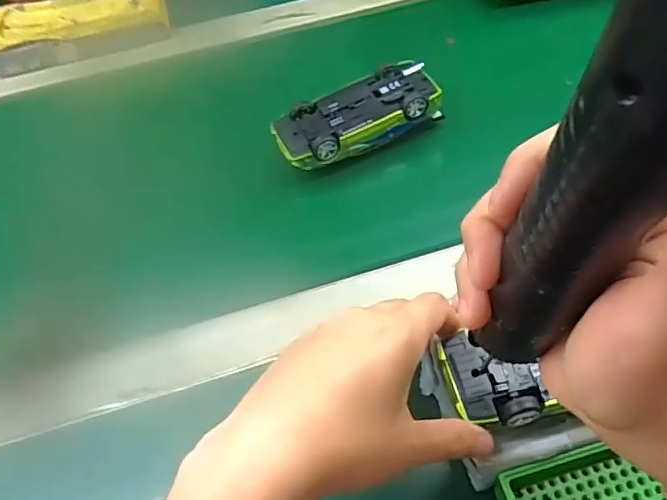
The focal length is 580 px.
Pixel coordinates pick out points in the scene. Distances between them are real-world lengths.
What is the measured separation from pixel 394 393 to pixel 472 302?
6.0cm

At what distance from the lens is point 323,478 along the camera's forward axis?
22.1 centimetres

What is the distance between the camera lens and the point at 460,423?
0.893ft

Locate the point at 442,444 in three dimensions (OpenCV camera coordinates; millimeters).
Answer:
(49, 86, 256)

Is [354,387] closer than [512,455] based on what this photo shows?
Yes

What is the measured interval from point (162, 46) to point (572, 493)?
521 millimetres

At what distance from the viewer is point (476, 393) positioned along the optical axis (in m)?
0.284

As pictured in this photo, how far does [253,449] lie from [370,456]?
4.7 cm

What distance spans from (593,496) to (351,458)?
139 millimetres

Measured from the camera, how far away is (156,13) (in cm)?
57.4

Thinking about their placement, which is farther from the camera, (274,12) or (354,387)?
(274,12)

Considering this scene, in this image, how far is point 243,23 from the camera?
1.903 feet

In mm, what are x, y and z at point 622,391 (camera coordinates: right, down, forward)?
(85, 42, 167)

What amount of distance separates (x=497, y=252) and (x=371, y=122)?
269 mm

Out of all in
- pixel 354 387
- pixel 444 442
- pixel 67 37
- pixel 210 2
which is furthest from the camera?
pixel 210 2

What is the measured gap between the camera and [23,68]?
0.578 meters

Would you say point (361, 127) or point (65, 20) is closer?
point (361, 127)

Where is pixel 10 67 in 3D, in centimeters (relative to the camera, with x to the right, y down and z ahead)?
(-30.3, -17.2, 57.3)

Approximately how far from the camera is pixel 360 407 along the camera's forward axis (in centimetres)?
23.3

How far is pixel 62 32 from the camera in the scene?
0.566 m

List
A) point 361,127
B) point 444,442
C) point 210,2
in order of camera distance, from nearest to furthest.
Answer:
1. point 444,442
2. point 361,127
3. point 210,2

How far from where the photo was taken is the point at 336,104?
453 mm
